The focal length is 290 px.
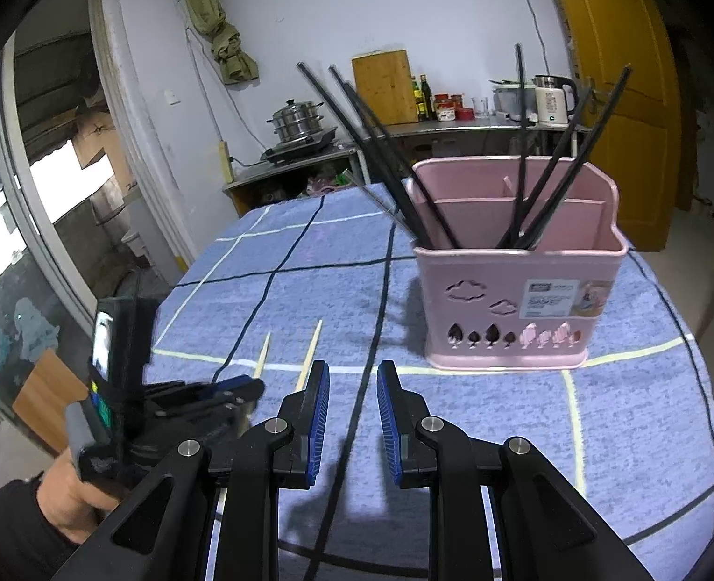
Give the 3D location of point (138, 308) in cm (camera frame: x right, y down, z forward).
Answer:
(-11.6, 0.9, 12.1)

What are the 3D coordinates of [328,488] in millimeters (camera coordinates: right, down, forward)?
(-19, 135, 162)

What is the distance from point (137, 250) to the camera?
2027 millimetres

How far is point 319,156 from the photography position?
1164 millimetres

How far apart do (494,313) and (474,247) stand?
0.161ft

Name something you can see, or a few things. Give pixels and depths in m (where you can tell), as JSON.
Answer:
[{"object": "steel steamer pot", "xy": [299, 120], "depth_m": 1.216}, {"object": "yellow door", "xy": [633, 102]}, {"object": "wooden cutting board", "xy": [385, 85], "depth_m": 1.237}, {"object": "counter", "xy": [446, 125], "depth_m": 1.073}, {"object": "pink utensil holder", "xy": [516, 307], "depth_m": 0.166}, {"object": "held chopstick", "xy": [263, 356], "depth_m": 0.279}]

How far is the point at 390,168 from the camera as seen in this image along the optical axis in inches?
6.26

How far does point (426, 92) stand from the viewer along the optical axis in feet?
3.998

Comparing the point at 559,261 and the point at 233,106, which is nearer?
the point at 559,261

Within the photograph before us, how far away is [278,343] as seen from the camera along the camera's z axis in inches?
11.40

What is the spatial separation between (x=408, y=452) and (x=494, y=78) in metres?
1.721

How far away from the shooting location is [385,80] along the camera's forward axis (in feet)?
4.004

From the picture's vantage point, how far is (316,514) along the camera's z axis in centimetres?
14.8

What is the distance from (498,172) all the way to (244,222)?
0.582m

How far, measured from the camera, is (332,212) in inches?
20.77

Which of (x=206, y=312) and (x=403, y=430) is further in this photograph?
(x=206, y=312)

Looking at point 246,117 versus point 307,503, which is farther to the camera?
point 246,117

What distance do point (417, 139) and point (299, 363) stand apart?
1.435 meters
